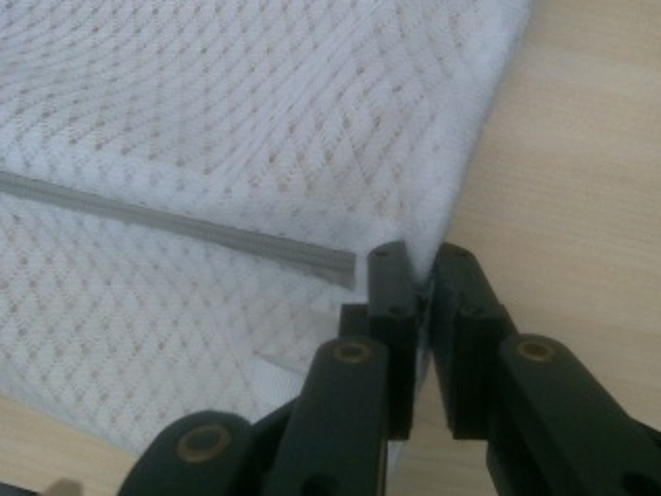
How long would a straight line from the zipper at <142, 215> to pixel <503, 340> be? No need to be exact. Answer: approximately 0.12 m
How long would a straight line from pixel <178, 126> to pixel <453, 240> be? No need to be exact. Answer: approximately 0.10 m
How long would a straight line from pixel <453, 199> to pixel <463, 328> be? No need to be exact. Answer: approximately 0.05 m
